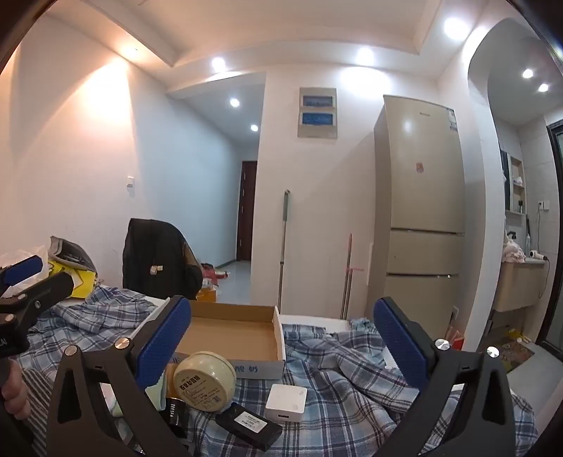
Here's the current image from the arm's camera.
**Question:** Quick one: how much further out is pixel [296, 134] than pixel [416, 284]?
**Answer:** 0.54 m.

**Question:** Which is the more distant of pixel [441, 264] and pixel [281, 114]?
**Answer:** pixel [281, 114]

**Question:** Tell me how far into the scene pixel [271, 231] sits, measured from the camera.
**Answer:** The depth is 1.65 m.

